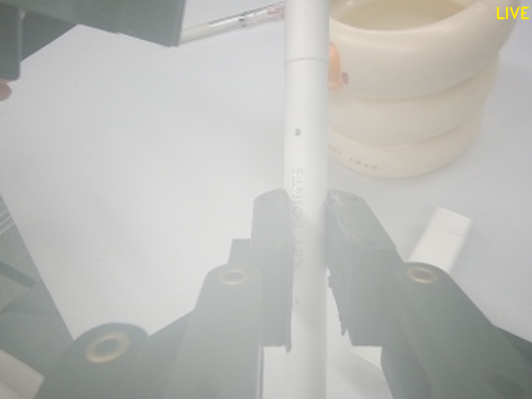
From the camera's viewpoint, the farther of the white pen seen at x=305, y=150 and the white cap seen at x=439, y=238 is the white cap.
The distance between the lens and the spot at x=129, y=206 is 11 inches.
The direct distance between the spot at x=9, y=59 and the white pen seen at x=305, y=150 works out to 6 inches.
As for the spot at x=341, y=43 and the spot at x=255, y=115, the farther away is the spot at x=255, y=115.
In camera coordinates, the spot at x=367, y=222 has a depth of 3 inches.
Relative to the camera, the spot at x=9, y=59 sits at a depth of 6 inches.
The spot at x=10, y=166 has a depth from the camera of 13 inches.
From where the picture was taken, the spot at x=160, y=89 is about 13 inches away.
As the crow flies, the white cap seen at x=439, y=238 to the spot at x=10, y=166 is 14 inches.
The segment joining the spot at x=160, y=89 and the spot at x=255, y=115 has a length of 4 inches.
